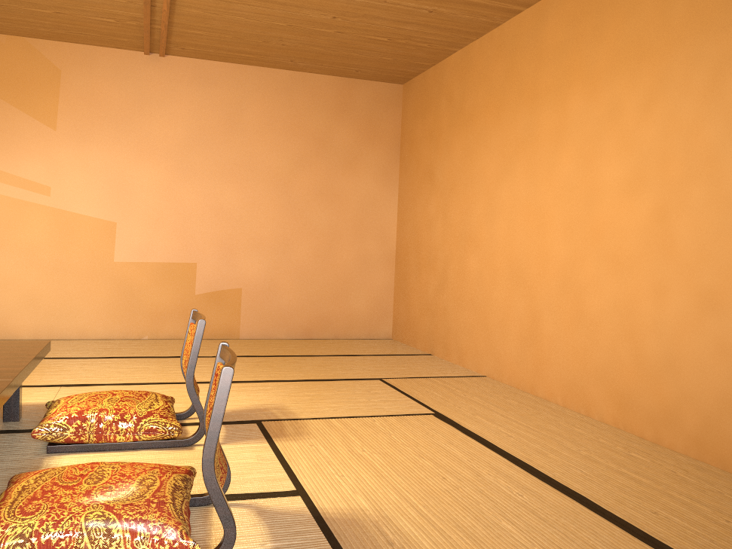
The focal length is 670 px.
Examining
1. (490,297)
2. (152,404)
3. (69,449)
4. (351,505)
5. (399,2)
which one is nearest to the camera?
(351,505)

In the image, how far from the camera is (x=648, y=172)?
10.9ft

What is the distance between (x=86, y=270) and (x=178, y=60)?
2.00 meters

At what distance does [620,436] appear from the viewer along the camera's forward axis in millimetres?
3298

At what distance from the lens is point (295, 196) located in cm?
627

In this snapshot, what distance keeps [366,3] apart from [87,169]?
2828mm

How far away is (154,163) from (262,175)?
3.14 feet

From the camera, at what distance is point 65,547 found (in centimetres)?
166

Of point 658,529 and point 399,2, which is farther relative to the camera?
point 399,2

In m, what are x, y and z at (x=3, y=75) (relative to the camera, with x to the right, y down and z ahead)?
(-2.96, -1.62, 5.47)

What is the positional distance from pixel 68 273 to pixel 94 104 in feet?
4.79

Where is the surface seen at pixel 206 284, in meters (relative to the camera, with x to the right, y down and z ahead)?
(-1.45, 0.09, 6.05)

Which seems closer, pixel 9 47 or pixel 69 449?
pixel 69 449

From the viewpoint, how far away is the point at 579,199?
3.83m

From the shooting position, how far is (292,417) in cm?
340

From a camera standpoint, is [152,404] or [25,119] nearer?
[152,404]

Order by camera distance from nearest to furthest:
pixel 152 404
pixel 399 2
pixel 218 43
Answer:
pixel 152 404 < pixel 399 2 < pixel 218 43

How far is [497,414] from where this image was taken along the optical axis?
12.0 feet

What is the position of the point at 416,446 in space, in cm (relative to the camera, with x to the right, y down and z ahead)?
(23, 77, 297)

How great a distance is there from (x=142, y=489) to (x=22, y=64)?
4833 mm

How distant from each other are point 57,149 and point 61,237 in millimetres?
739

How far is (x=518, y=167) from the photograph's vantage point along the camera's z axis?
14.7 ft

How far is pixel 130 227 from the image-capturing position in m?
5.83
